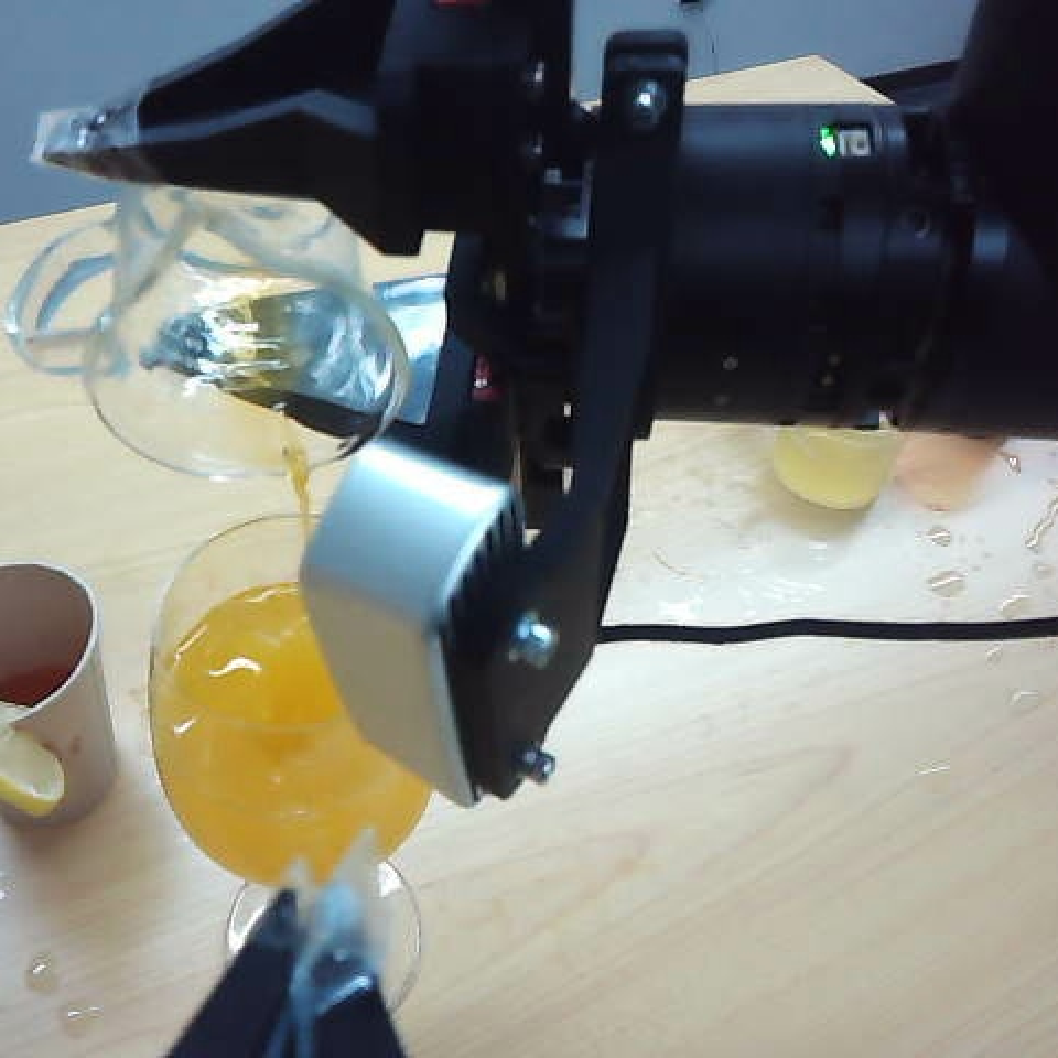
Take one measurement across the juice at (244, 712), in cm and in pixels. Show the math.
Actual size ~ 6.8 cm
Opposite edges: (191, 629), (338, 857)
Size in the image = sqrt((338 - 191)**2 + (857 - 629)**2) = 271 px
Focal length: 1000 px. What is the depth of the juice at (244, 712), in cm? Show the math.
Depth = focal length * actual size / size in the image = 1000 * 6.8 / 271 = 25.1 cm
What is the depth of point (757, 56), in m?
2.321
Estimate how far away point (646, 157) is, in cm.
15.4
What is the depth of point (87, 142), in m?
0.181
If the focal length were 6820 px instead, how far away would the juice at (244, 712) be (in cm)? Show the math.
Depth = focal length * actual size / size in the image = 6820 * 6.8 / 271 = 171.1 cm
